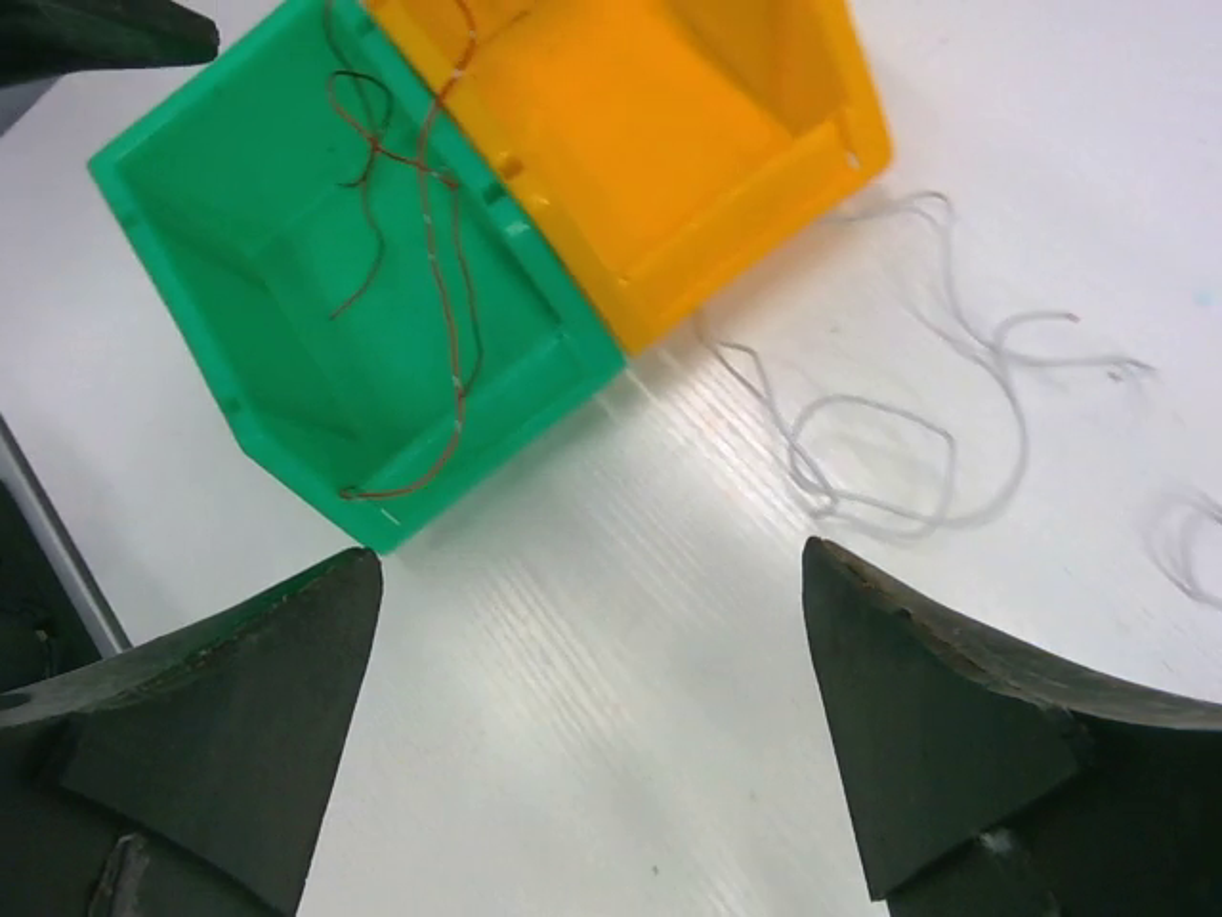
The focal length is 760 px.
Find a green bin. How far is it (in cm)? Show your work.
Position in the image: (226, 186)
Edges: (191, 83), (492, 471)
Apparent span = √((492 - 191)² + (471 - 83)²) = 491 px
Actual span ≈ 18.5 cm
Distance = focal length × actual span / apparent span = 760 × 18.5 / 491 = 28.6 cm
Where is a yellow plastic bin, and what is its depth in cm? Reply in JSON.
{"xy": [669, 134], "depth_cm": 31.0}
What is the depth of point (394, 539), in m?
0.279
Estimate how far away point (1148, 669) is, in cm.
24.6
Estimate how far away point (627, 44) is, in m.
0.320
